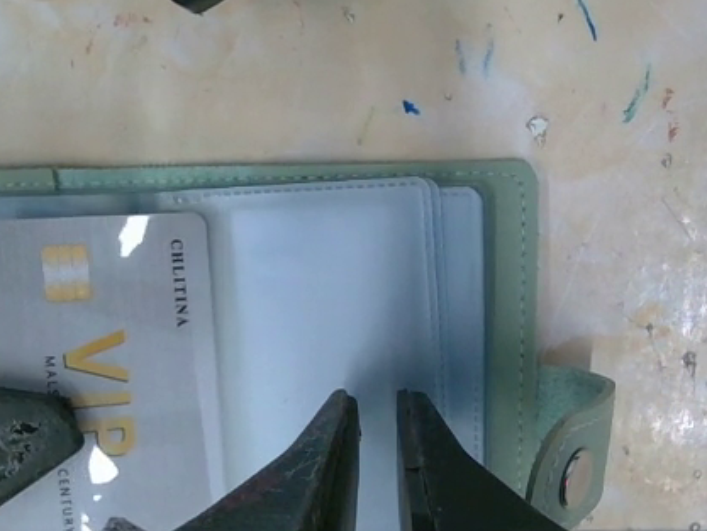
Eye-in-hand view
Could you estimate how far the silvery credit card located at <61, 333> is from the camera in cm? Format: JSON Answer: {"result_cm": 16.2}
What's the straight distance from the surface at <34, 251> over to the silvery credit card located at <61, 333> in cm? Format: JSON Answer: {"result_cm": 1.8}
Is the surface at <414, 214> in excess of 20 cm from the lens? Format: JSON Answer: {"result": false}
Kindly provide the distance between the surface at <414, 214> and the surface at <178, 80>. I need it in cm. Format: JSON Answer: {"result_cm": 5.8}
